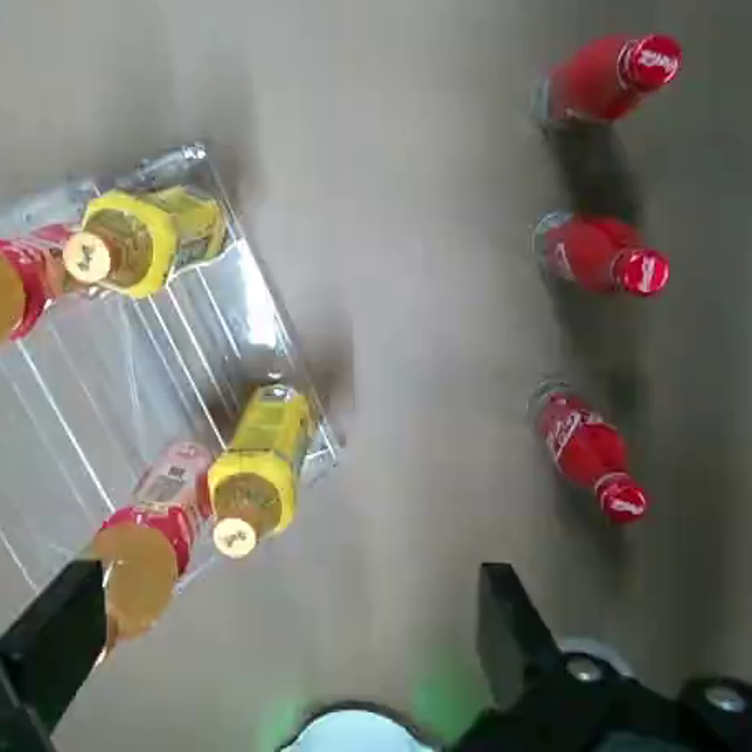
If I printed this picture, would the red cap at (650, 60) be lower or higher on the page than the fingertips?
Higher.
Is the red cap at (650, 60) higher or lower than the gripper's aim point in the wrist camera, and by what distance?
Up 19.1cm.
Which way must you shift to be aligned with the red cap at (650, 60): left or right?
Right.
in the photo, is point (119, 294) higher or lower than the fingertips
Higher.
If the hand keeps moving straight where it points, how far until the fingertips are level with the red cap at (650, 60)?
21.6cm.
